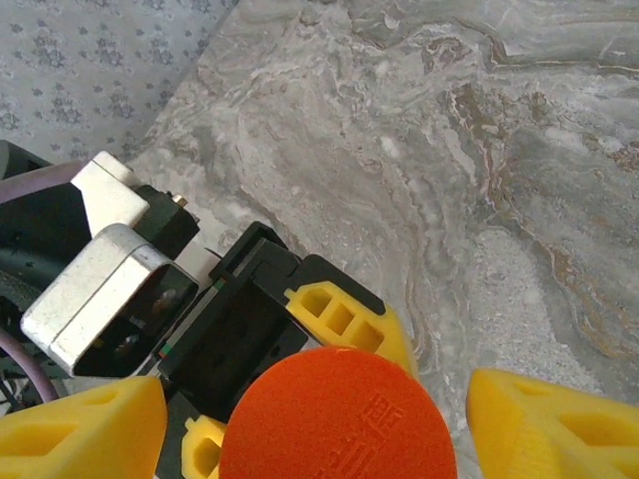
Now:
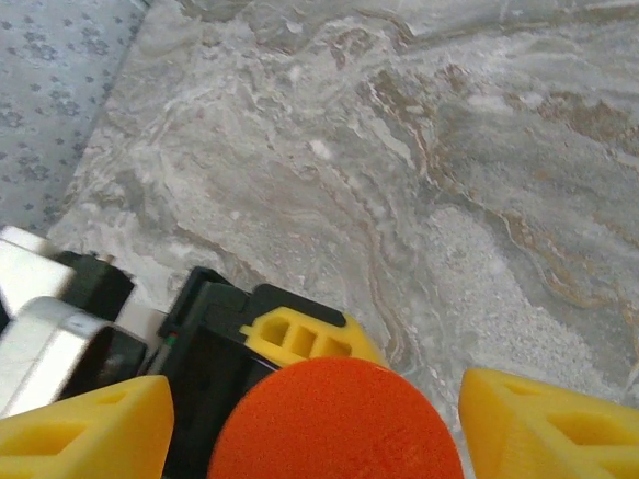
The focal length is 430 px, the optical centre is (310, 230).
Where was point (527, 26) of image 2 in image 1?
[626, 70]
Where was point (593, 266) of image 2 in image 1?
[628, 320]
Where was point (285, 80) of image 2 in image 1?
[371, 73]
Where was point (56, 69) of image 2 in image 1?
[161, 19]
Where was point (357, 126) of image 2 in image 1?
[430, 133]
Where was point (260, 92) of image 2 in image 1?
[344, 80]
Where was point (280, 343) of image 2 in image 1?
[317, 314]
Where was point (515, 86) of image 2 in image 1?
[597, 127]
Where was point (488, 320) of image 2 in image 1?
[510, 344]
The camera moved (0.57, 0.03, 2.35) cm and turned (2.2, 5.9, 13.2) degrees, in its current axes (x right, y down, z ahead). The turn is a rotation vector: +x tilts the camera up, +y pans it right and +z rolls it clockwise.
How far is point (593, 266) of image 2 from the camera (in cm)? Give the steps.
Match in image 1: (628, 320)
Lens distortion: small
With the camera's turn undone = (628, 320) rotated by (-2.2, -5.9, -13.2) degrees = (579, 265)
Parallax in x = 579 - 593 = -14 px
Pixels from centre = 579 - 310 = 269 px
Depth = (focal length * move right - pixels from centre * move ahead) / parallax = (430 * 0.57 - 269 * 2.35) / (-14) = (245.1 - 632.15) / (-14) = -387.05 / (-14) = 27.6 cm
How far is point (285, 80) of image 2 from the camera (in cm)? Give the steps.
Match in image 1: (371, 73)
Lens distortion: small
With the camera's turn undone = (371, 73) rotated by (-2.2, -5.9, -13.2) degrees = (291, 88)
Parallax in y = 88 - 80 = 8 px, too small to triangulate
Depth by eye: about 48.0 cm
